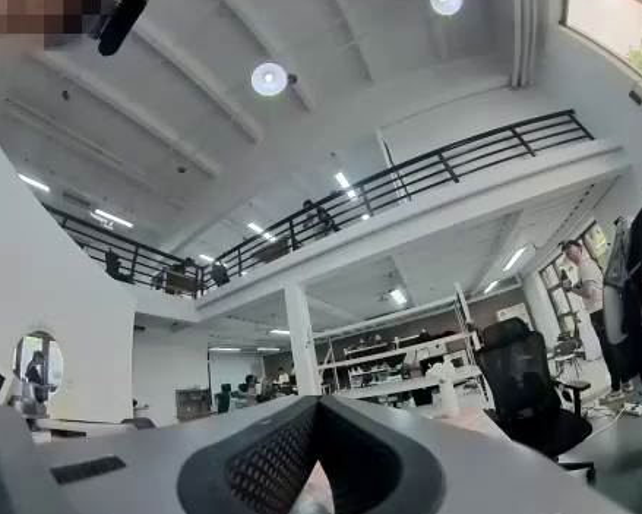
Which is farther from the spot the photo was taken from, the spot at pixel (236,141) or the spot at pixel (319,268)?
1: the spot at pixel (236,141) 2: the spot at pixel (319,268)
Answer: 1
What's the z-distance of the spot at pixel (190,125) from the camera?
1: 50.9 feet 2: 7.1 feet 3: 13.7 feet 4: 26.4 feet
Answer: 3
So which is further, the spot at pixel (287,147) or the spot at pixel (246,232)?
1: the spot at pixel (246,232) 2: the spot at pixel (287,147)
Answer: 1
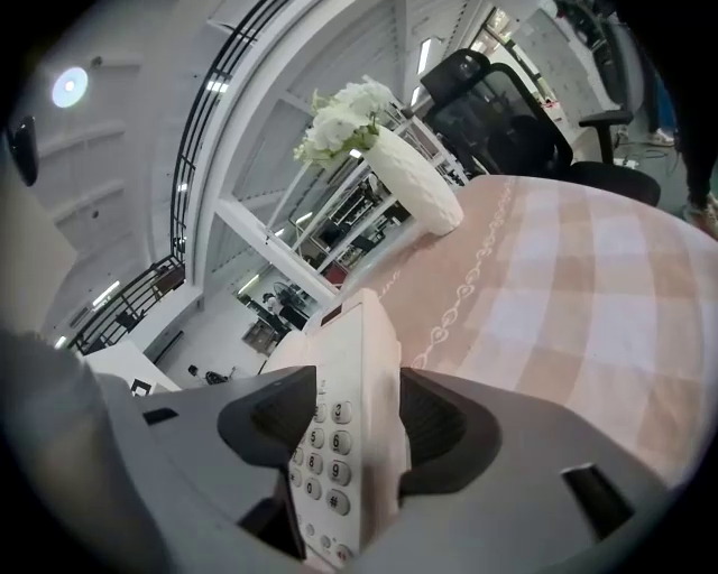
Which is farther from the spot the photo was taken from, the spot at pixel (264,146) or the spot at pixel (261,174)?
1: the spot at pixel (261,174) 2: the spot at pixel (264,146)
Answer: 1
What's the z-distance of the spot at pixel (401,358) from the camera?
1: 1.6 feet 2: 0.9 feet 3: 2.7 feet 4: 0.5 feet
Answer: 4
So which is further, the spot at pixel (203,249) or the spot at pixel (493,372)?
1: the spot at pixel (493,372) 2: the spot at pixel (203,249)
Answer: 2
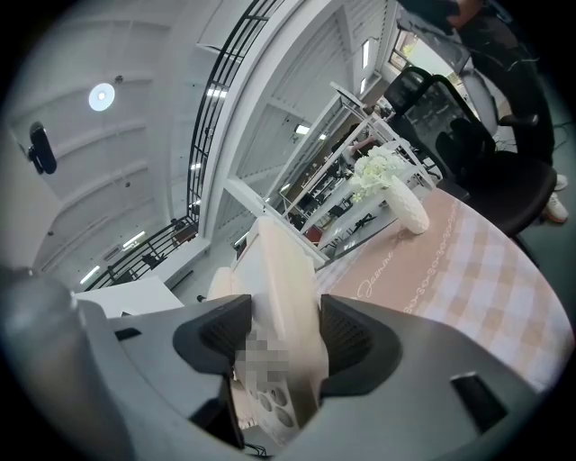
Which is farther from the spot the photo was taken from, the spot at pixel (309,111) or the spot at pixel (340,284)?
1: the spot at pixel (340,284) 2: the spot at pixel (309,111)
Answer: 2
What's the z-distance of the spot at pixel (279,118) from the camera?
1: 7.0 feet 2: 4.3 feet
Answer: 1
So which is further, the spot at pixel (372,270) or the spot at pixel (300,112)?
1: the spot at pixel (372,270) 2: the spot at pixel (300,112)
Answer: 2
